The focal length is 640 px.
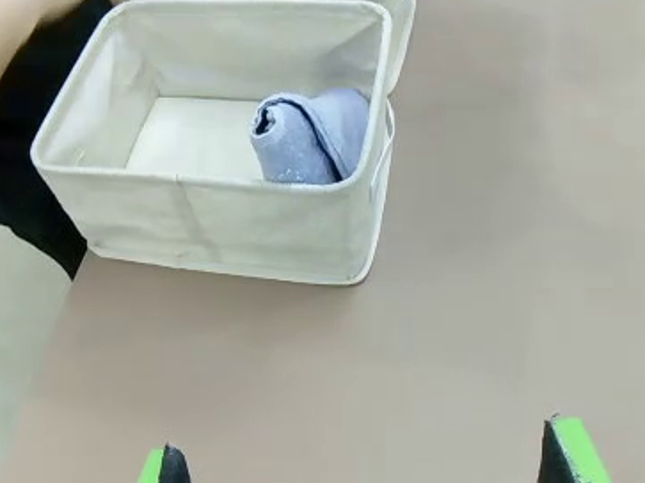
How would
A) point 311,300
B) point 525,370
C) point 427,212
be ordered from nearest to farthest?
point 525,370 → point 311,300 → point 427,212

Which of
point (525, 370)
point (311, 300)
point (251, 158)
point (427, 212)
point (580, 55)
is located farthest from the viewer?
point (580, 55)

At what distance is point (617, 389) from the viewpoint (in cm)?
49.9

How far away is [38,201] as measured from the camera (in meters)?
0.77

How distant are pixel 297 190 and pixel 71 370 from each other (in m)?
0.28

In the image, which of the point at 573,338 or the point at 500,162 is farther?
the point at 500,162

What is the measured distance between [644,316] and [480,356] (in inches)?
6.31

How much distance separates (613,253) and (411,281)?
19.7 cm

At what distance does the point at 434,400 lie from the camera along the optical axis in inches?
20.13

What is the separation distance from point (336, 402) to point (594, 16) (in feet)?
1.89

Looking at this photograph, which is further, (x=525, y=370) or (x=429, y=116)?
(x=429, y=116)

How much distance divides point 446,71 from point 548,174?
0.17 metres

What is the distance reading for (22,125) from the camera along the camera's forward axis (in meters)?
0.70

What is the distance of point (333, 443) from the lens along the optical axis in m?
0.50

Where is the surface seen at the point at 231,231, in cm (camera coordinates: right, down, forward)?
(-7.4, -0.8, 52.3)

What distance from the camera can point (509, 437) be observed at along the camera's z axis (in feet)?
1.60

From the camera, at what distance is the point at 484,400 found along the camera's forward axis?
50.7 cm

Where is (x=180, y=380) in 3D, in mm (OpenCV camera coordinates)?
(-122, 120, 537)

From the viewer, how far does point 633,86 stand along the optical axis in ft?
2.20

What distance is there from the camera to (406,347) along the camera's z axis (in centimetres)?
53.7

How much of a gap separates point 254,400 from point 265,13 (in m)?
0.36

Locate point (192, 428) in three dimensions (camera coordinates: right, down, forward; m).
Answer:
(-0.108, 0.156, 0.515)

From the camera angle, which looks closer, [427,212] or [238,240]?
[238,240]
